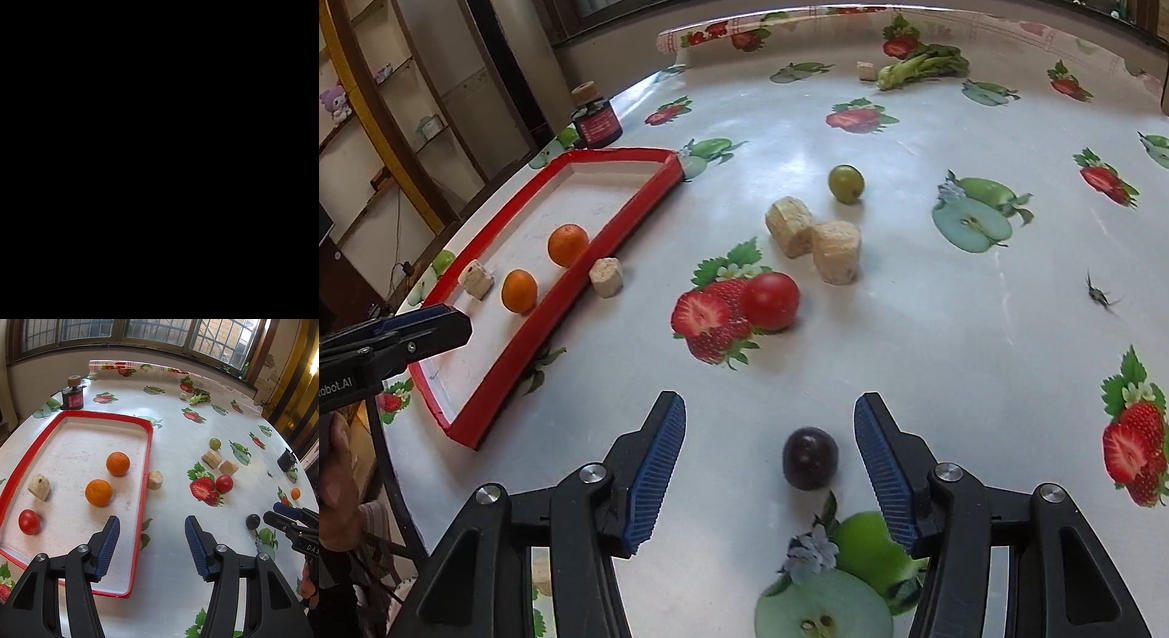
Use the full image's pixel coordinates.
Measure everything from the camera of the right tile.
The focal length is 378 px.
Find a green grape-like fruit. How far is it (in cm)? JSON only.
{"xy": [845, 182], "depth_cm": 25.1}
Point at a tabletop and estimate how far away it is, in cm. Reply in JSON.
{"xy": [972, 322], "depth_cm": 18.8}
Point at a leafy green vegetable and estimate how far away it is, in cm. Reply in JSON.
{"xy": [926, 65], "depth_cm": 38.2}
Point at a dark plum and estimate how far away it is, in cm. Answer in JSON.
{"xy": [810, 458], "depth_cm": 14.4}
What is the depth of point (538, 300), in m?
0.271
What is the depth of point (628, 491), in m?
0.072
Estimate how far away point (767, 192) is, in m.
0.293
